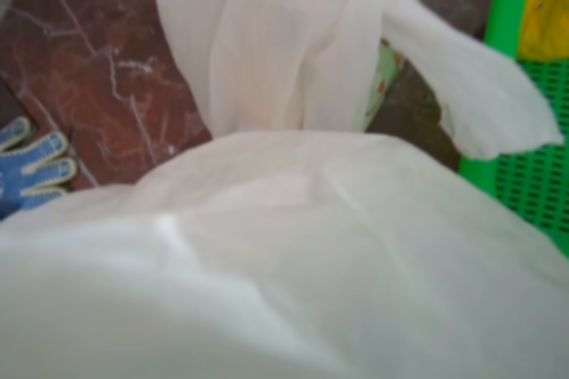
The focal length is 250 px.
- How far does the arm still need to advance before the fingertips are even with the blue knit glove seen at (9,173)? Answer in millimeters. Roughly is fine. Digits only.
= 227
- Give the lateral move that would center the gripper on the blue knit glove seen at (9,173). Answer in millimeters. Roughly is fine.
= left: 349
